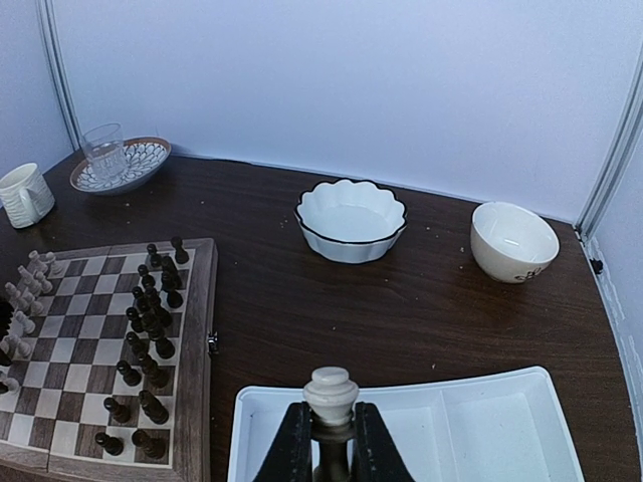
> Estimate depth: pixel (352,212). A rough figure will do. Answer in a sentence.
Seen from the camera, pixel (352,212) lies at a depth of 472 mm.
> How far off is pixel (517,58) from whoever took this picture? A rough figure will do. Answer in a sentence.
The image puts pixel (517,58) at a depth of 404 mm.
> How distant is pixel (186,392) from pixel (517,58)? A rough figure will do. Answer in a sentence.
Between pixel (517,58) and pixel (186,392), the distance is 586 mm.
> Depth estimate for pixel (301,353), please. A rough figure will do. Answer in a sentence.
Pixel (301,353) has a depth from the camera of 314 mm.
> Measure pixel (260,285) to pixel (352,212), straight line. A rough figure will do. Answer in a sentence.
Going straight from pixel (260,285) to pixel (352,212) covers 169 mm.
